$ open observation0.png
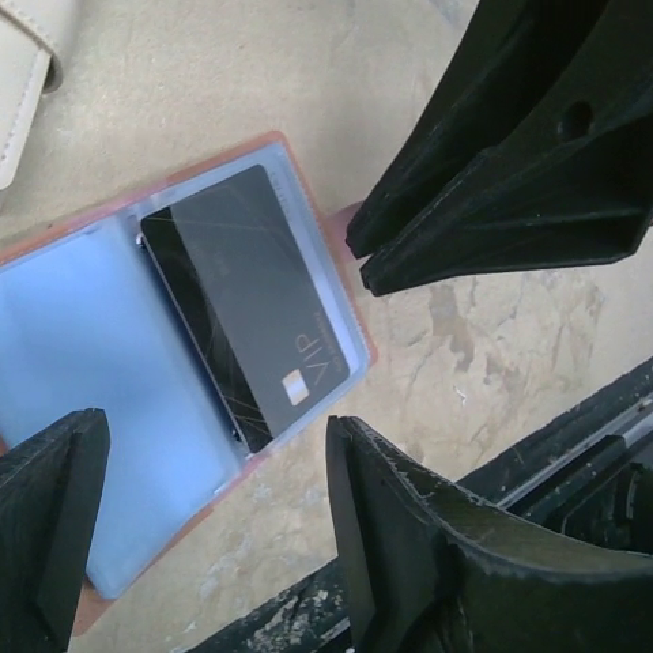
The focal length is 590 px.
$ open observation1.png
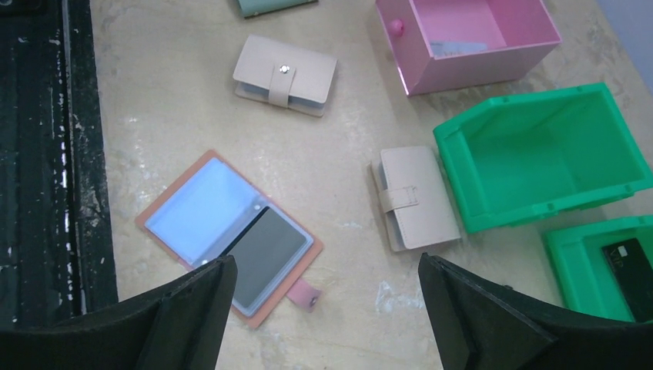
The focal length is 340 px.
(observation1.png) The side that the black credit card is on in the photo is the right.
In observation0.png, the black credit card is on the left.
